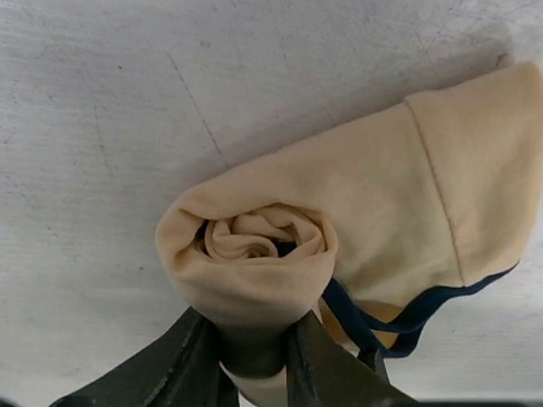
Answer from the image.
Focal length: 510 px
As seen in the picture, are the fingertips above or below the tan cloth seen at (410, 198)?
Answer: below
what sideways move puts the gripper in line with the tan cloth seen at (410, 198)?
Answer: right: 0.038m
